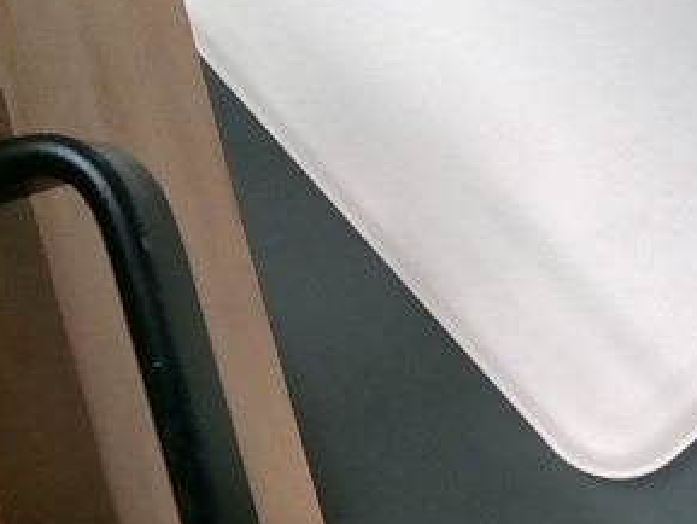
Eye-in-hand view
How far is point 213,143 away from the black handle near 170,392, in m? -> About 0.12 meters, straight-line.
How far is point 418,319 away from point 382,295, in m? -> About 0.02 meters, straight-line.
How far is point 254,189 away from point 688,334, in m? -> About 0.20 meters, straight-line.
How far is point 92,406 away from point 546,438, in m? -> About 0.25 meters, straight-line.
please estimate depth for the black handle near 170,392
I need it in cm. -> Somewhere near 14 centimeters.
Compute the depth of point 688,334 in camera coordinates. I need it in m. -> About 0.36 meters from the camera.
